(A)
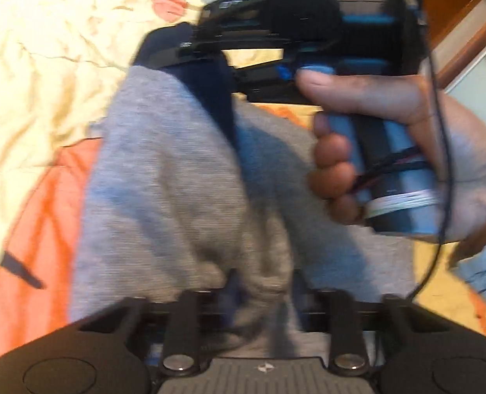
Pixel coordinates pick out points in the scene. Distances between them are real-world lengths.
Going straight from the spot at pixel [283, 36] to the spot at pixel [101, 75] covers six inches.
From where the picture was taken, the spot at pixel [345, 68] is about six inches away.
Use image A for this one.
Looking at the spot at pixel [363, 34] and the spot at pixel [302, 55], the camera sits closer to the spot at pixel [363, 34].
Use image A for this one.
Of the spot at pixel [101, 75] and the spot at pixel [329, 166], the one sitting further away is the spot at pixel [101, 75].
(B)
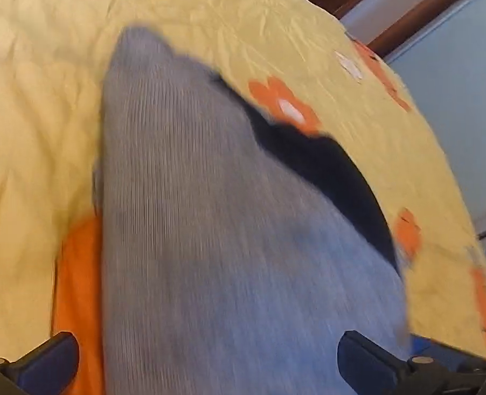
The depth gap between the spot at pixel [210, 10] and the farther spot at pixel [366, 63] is twelve inches.
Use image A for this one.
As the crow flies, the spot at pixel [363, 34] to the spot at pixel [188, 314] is six inches.
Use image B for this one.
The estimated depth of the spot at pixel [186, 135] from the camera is ten inches.
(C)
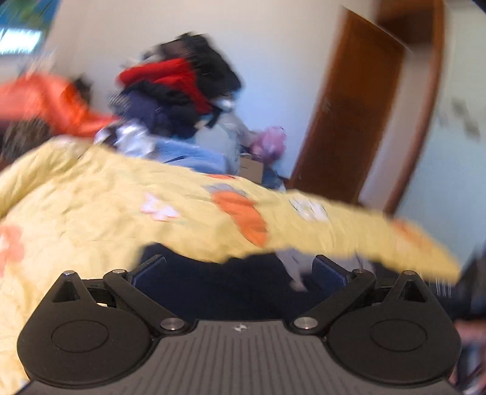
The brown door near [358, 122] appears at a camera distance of eighty-one inches.
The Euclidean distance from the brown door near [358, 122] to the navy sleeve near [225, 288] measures ninety-four inches.
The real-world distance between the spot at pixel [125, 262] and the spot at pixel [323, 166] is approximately ninety inches.
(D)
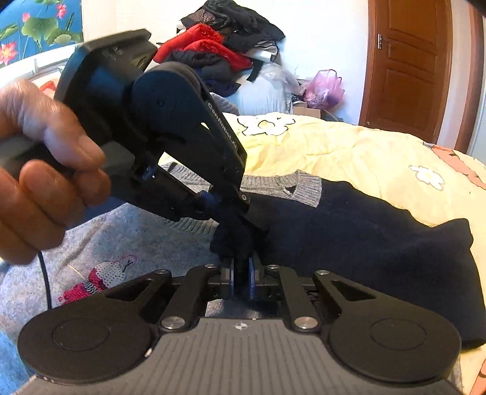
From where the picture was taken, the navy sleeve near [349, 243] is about seven inches away.
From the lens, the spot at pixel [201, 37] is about forty-four inches away.
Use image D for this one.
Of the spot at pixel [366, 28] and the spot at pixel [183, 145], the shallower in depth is the spot at pixel [183, 145].
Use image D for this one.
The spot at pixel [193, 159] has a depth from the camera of five inches.
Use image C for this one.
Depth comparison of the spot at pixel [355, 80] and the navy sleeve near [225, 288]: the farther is the spot at pixel [355, 80].
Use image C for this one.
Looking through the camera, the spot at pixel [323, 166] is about eighty-eight inches away.
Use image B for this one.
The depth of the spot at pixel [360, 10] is ninety-four inches.
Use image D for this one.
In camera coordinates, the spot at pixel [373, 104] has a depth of sixty-three inches.
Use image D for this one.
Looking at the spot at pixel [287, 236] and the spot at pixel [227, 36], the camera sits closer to the spot at pixel [287, 236].
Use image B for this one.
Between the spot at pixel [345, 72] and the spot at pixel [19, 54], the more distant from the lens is the spot at pixel [345, 72].
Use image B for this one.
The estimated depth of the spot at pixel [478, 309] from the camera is twenty inches.
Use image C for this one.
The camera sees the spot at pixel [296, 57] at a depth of seventy inches.
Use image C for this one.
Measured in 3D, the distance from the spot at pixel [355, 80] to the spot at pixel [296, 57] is twenty-six inches.
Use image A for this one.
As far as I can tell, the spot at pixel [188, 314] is three inches from the camera.
